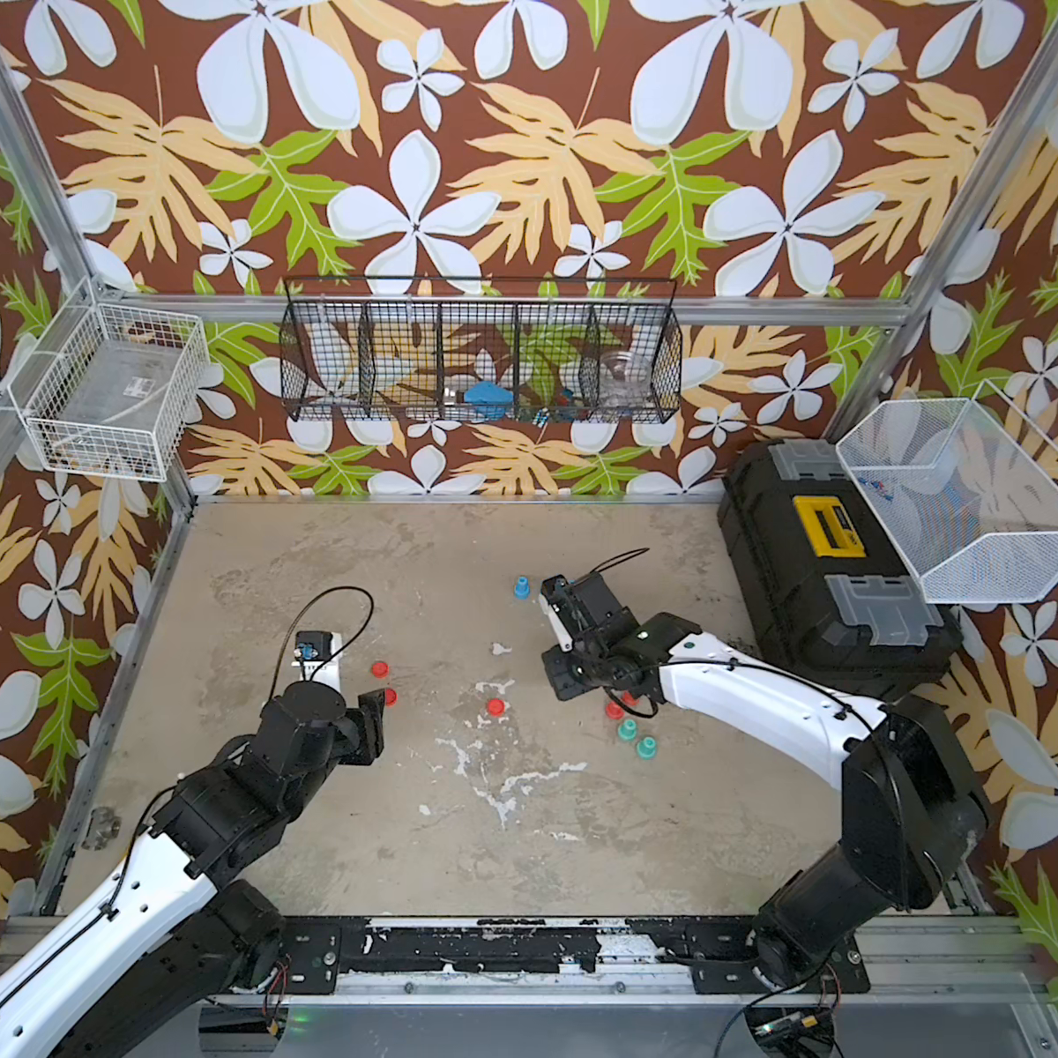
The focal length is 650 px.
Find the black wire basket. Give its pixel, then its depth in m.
(488, 351), 1.021 m
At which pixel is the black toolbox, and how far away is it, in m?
(817, 575), 0.897 m
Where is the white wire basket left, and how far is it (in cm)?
(99, 388), 87.5 cm
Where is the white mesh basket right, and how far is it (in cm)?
(979, 509), 83.5 cm
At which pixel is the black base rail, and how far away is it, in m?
(716, 956), 0.757 m
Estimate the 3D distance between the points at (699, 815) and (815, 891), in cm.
28.6
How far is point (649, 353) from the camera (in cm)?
98.5
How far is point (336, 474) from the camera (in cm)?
123.7
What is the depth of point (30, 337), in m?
0.823
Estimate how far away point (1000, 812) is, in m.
0.805
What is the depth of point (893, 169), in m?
0.820
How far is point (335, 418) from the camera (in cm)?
112.1
